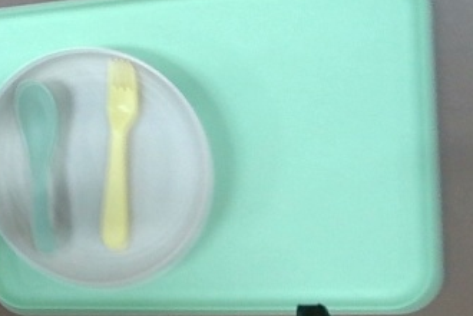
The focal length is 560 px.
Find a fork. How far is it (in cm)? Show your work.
Location: (119, 154)
Endpoints: (115, 250), (124, 62)
Span in pixels = sqrt((124 - 115)^2 + (250 - 62)^2) = 188 px
Actual span ≈ 15.8 cm
Distance from the camera = focal length * actual span / span in pixels = 560 * 15.8 / 188 = 47.1 cm
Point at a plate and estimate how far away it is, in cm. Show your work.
Location: (168, 168)
Endpoints: (40, 59), (149, 278)
Span in pixels = sqrt((149 - 40)^2 + (278 - 59)^2) = 245 px
Actual span ≈ 20.4 cm
Distance from the camera = focal length * actual span / span in pixels = 560 * 20.4 / 245 = 46.6 cm
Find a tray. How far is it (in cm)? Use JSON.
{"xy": [326, 138], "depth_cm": 42.9}
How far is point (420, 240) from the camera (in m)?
0.425
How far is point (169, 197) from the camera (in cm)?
45.9
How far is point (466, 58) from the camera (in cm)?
40.4
